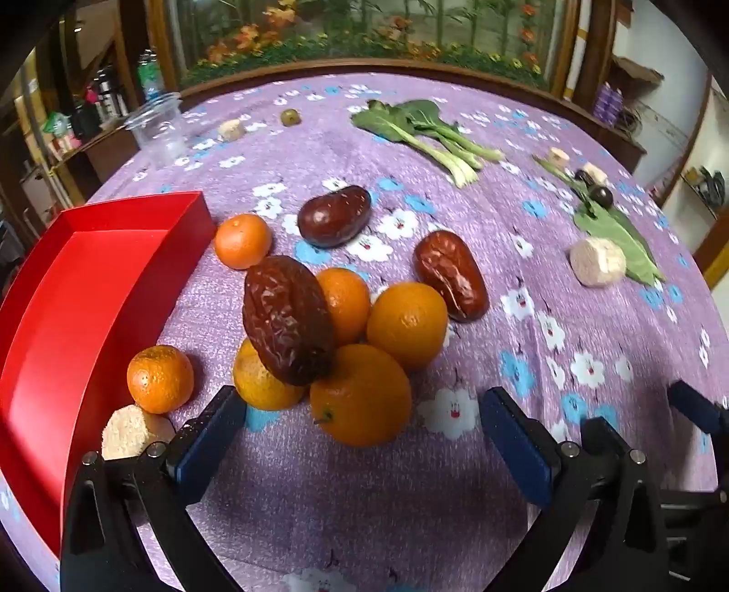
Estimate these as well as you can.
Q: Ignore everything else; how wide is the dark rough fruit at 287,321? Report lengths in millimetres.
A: ~26 mm
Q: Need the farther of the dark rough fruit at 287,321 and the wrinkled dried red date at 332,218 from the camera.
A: the wrinkled dried red date
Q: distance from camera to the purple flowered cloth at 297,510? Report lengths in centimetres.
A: ~8.5 cm
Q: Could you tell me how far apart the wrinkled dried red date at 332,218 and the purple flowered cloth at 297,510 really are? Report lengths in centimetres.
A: ~13.8 cm
